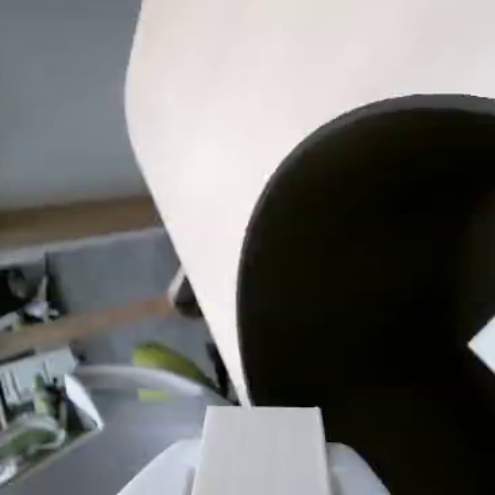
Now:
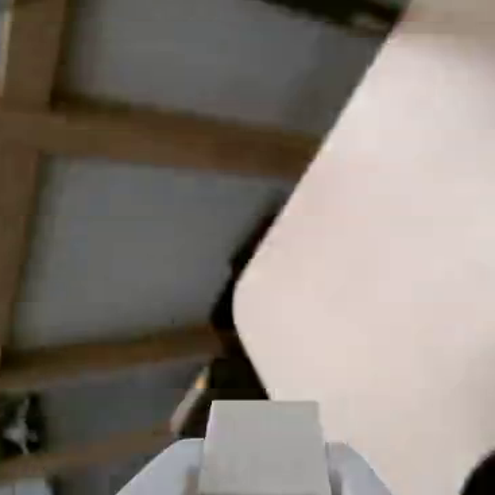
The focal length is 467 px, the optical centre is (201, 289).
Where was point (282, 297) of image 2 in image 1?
[189, 66]
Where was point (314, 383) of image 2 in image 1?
[220, 180]
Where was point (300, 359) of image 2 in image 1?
[206, 150]
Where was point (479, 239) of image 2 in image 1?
out of view
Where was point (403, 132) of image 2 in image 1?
out of view
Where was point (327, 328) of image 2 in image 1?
[235, 97]
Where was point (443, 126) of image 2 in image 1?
out of view
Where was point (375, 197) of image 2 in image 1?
out of view
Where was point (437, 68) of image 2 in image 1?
out of view
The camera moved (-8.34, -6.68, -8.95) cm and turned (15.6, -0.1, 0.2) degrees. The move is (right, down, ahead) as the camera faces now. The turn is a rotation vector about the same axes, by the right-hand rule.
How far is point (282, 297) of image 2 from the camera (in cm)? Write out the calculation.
Match in image 1: (189, 66)
Lens distortion: small
Without the rotation = (189, 66) rotated by (-15.6, 0.1, -0.2) degrees = (190, 207)
Shift in x = 190 − 282 = -92 px
Pixels from centre = 190 − 201 = -11 px
Depth = (focal length × move right − pixels from centre × move ahead) ÷ shift = (467 × (-8.34) − (-11) × (-8.95)) ÷ (-92) = (-3894.78 − 98.45) ÷ (-92) = -3993.23 ÷ (-92) = 43.4 cm
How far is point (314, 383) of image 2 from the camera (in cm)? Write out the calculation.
Match in image 1: (220, 180)
Lens distortion: small
Without the rotation = (220, 180) rotated by (-15.6, 0.1, -0.2) degrees = (220, 309)
Shift in x = 220 − 314 = -94 px
Pixels from centre = 220 − 201 = 19 px
Depth = (focal length × move right − pixels from centre × move ahead) ÷ shift = (467 × (-8.34) − 19 × (-8.95)) ÷ (-94) = (-3894.78 − (-170.05)) ÷ (-94) = -3724.73 ÷ (-94) = 39.6 cm
